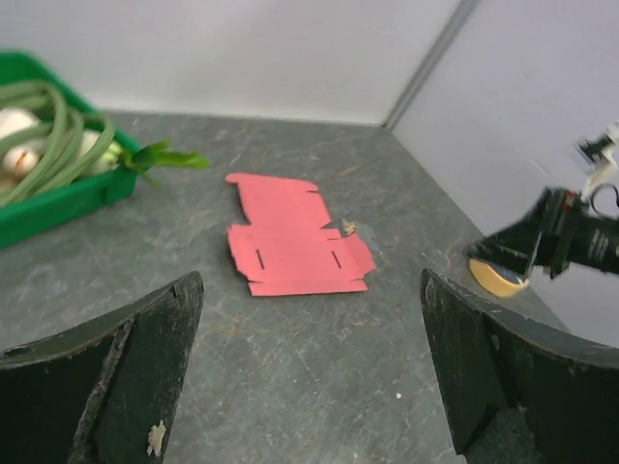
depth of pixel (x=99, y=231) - 434mm
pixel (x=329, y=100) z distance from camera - 852mm
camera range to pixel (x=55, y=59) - 515mm
